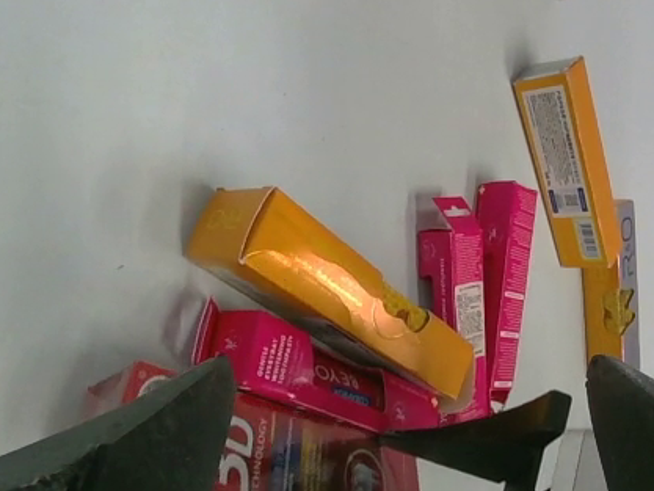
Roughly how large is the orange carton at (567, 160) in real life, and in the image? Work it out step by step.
Actual span ~ 18.8 cm
Endpoints: (547, 65), (590, 268)
Span in pixels = sqrt((590 - 547)**2 + (268 - 65)**2) = 208 px
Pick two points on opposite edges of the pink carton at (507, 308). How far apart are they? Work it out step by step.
Actual span ~ 16.5 cm
Endpoints: (507, 181), (507, 397)
Span in pixels = 397 - 181 = 216 px
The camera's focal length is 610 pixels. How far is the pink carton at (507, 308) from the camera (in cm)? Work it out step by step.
Distance from the camera = focal length * actual span / span in pixels = 610 * 16.5 / 216 = 46.6 cm
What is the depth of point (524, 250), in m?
0.471
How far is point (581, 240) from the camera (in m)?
0.565
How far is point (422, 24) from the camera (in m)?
0.420
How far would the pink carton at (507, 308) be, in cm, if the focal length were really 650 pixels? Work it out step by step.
Distance from the camera = focal length * actual span / span in pixels = 650 * 16.5 / 216 = 49.7 cm
